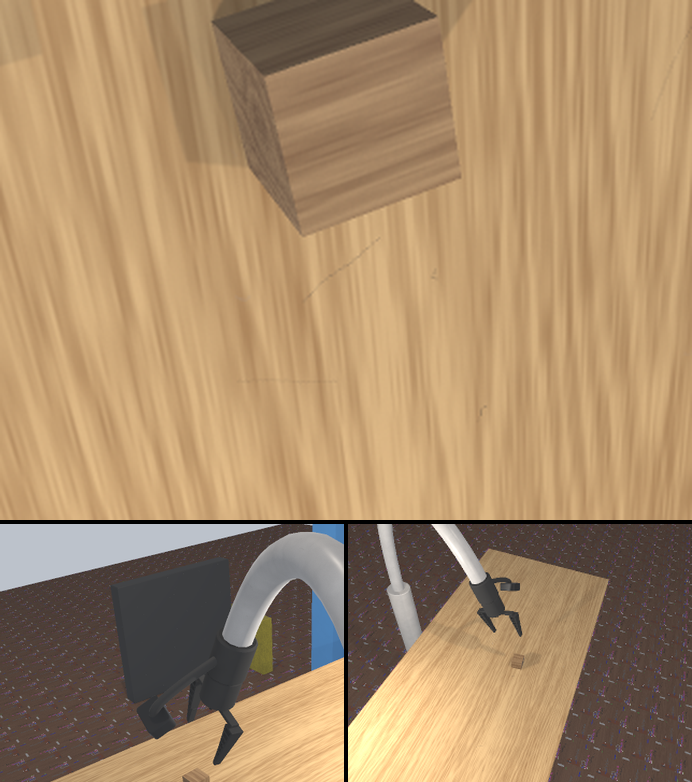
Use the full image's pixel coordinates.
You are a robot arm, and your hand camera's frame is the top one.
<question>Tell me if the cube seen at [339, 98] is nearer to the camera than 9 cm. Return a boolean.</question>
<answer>False</answer>
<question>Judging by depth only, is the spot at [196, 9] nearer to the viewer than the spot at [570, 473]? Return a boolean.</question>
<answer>True</answer>
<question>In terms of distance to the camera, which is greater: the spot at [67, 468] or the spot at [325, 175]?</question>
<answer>The spot at [67, 468]</answer>
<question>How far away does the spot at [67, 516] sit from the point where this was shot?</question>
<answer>28.0 cm</answer>
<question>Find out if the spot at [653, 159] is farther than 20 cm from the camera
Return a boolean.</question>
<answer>True</answer>
